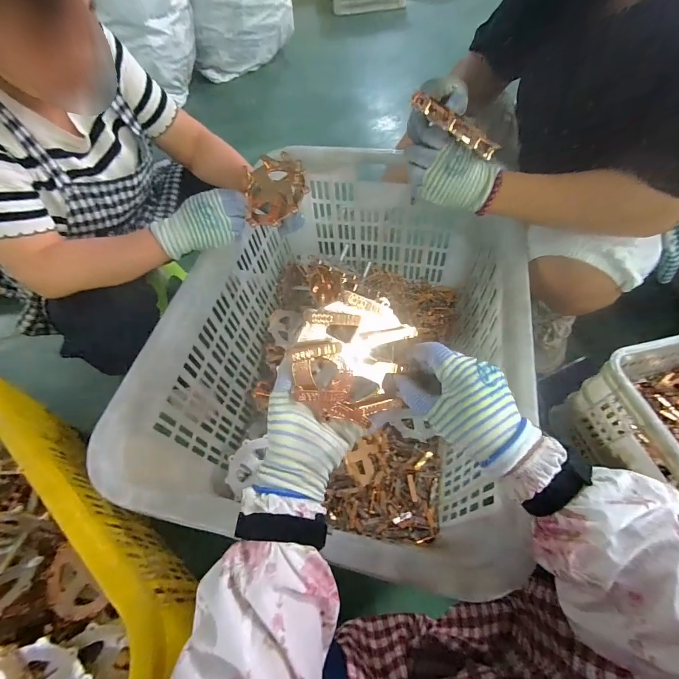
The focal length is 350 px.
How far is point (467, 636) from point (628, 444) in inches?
17.41

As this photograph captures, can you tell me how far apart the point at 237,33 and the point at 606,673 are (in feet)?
7.555

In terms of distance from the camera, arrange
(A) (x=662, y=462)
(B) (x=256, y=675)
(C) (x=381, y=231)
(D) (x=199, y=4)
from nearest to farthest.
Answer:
(B) (x=256, y=675)
(A) (x=662, y=462)
(C) (x=381, y=231)
(D) (x=199, y=4)

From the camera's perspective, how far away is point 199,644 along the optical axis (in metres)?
0.266

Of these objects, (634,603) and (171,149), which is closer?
(634,603)

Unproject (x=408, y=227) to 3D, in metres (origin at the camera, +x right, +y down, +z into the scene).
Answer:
(0.187, -0.303, 0.942)

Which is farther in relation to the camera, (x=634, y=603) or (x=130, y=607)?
(x=130, y=607)

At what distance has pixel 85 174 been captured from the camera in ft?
1.967

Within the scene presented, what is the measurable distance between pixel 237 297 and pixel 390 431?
1.544 ft

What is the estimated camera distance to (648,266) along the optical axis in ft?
1.890

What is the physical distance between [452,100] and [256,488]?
23.81 inches

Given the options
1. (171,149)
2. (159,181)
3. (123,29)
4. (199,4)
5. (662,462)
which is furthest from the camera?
(199,4)

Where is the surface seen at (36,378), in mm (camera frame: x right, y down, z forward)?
(-967, 124, 1111)

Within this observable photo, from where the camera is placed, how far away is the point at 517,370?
0.492m

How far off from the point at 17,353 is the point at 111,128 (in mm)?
910

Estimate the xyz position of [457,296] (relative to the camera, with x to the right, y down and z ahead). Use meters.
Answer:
(0.350, -0.128, 1.029)

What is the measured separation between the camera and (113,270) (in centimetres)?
61.4

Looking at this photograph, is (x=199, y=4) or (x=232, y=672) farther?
(x=199, y=4)

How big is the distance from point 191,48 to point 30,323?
1.595 meters

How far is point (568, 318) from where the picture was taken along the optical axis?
2.828 feet

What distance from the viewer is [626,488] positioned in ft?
0.966

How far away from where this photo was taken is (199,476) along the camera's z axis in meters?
0.698

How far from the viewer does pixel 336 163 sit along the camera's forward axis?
82.8 centimetres
